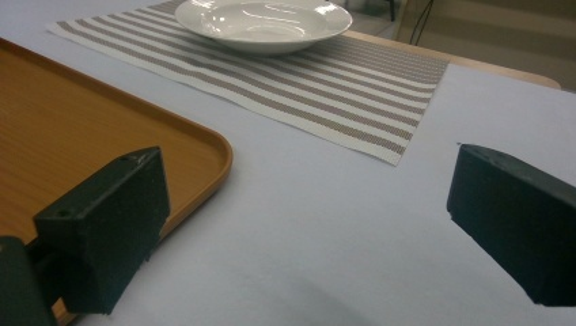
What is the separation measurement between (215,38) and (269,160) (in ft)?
0.550

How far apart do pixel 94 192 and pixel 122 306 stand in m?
0.093

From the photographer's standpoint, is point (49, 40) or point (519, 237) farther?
point (49, 40)

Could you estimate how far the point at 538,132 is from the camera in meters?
0.253

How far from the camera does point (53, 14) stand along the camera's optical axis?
0.414m

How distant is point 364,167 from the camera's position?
0.679 feet

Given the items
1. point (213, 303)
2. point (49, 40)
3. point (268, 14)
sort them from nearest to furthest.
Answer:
point (213, 303) → point (49, 40) → point (268, 14)

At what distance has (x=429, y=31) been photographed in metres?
1.368

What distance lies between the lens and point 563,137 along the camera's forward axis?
249 mm

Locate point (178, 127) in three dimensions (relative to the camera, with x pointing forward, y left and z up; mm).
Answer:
(217, 80, 26)

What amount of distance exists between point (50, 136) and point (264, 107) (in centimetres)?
15.8

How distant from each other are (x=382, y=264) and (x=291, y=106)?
158 mm

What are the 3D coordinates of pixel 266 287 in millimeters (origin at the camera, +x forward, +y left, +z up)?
(139, 10, -59)

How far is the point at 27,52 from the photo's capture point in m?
0.287

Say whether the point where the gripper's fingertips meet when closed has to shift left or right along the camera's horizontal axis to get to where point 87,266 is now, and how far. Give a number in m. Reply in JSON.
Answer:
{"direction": "left", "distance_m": 0.048}

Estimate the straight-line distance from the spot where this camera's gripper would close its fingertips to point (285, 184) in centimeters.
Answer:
7.9

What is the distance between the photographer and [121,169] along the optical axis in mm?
72

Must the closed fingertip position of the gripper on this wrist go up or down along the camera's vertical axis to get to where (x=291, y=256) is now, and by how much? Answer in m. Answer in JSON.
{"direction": "down", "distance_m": 0.041}

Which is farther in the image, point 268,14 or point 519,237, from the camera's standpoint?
point 268,14

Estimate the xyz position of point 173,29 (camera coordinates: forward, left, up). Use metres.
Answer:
(0.392, 0.153, 0.178)

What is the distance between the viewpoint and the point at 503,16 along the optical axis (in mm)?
1221

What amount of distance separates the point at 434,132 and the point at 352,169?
3.60 inches

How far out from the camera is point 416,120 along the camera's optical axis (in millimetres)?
257

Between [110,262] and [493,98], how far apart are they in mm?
350

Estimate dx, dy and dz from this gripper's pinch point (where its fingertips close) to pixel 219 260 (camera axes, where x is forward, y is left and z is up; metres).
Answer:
(0.036, 0.043, -0.042)

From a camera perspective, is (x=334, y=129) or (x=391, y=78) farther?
(x=391, y=78)

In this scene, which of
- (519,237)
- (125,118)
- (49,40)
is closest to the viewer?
(519,237)
